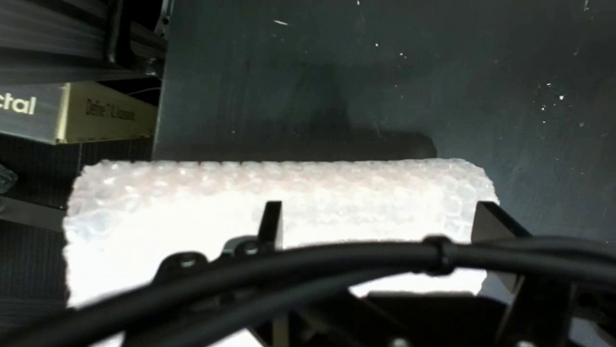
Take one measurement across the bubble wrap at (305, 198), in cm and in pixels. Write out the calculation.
Physical span ≈ 21.2 cm
Edge pixels: (66, 238), (482, 169)
Span in the image = √((482 - 66)² + (238 - 169)²) = 422 px
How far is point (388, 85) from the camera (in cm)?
22.8
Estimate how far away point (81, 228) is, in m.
0.143
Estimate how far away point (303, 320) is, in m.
0.087
